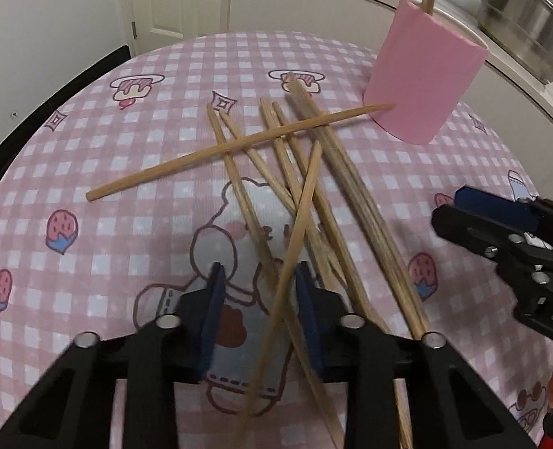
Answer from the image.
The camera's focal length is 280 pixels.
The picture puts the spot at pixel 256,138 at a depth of 18 cm.
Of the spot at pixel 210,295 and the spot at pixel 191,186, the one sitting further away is the spot at pixel 191,186.
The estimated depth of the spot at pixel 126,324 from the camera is 12 cm.
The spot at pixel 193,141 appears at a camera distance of 18 cm.
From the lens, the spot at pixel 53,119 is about 18 cm away.
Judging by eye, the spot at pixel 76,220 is 14 cm from the camera.
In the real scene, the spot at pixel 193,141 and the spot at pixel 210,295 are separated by 13 cm, point to point.
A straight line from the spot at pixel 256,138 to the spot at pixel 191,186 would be 5 cm long.
